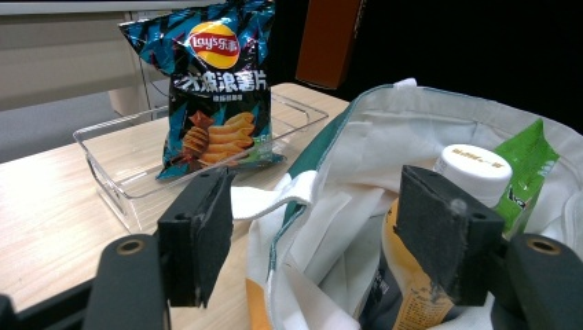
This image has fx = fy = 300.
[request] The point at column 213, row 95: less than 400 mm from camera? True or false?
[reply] True.
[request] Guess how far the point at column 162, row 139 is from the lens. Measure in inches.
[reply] Roughly 18.3 in.
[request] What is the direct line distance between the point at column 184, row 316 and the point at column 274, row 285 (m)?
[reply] Roughly 0.142 m.
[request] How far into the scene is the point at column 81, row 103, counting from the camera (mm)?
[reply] Roughly 2055 mm.
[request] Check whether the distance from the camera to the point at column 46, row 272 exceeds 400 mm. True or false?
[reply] False.
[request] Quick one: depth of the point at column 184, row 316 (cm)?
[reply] Roughly 23.5 cm.
